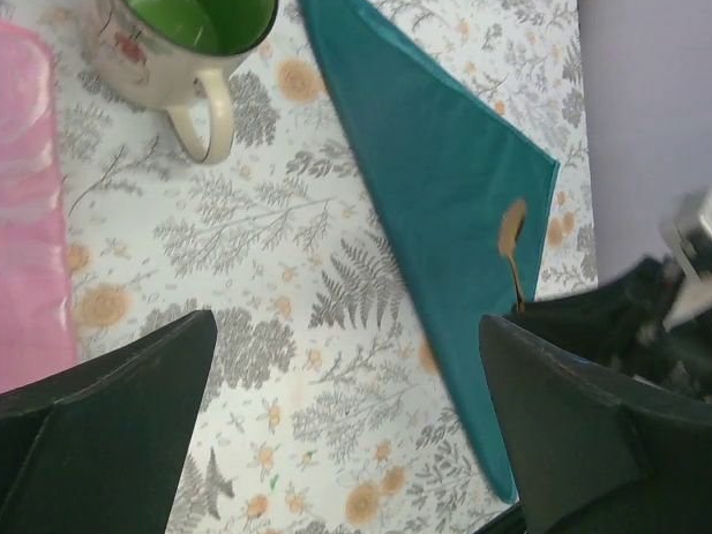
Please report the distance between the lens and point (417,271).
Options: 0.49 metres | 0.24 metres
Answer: 0.49 metres
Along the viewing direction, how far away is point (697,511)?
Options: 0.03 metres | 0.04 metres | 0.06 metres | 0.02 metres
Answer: 0.06 metres
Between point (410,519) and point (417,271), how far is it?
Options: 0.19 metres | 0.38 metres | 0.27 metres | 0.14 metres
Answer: 0.27 metres
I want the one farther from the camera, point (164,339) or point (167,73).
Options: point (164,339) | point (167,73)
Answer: point (167,73)
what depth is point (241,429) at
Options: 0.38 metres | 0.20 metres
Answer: 0.38 metres
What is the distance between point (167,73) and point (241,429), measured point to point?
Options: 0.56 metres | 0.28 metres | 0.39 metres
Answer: 0.28 metres
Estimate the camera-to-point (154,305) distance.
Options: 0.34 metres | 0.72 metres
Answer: 0.34 metres
